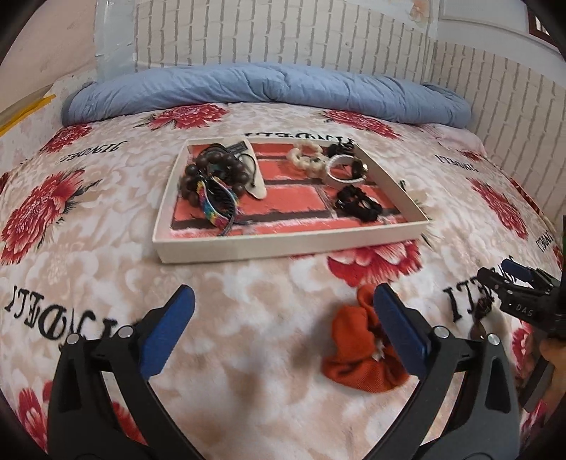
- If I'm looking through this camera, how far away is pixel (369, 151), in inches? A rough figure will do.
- Approximately 19 in.
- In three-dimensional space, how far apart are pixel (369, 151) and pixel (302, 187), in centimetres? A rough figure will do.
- About 26 cm.
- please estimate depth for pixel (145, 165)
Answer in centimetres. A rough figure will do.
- The camera is 33 cm from pixel (145, 165).
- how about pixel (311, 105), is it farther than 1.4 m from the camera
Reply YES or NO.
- NO
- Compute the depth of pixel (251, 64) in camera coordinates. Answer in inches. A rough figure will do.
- I'd say 30 in.
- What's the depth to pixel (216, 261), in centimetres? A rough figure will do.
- Somewhere near 21 cm.
